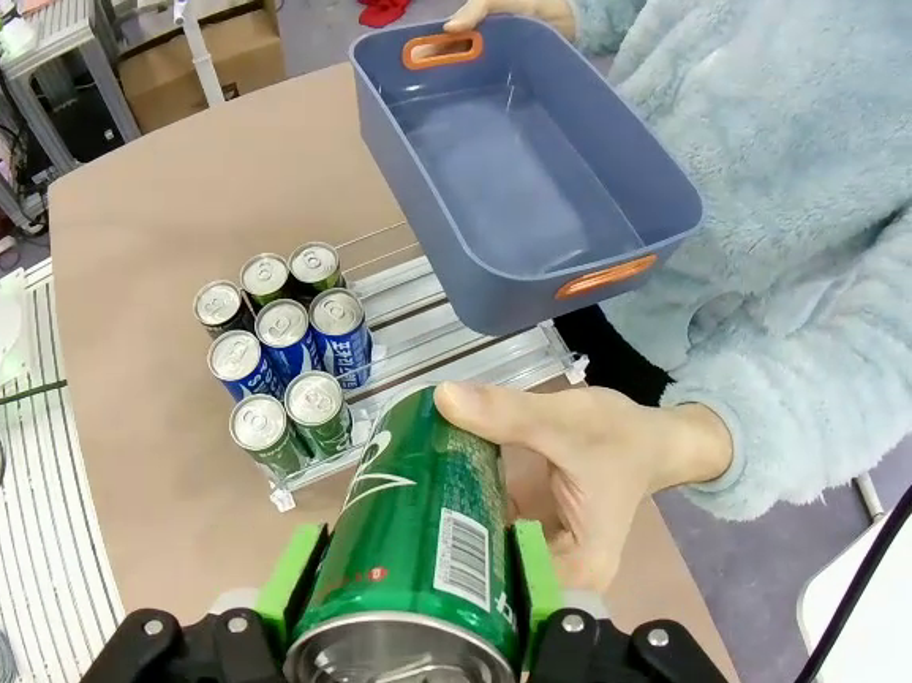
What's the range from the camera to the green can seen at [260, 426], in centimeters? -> 48.7 cm
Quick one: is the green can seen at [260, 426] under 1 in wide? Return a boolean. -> false
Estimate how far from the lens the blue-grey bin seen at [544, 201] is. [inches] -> 18.0 in
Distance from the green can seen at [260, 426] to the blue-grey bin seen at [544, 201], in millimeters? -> 313 mm
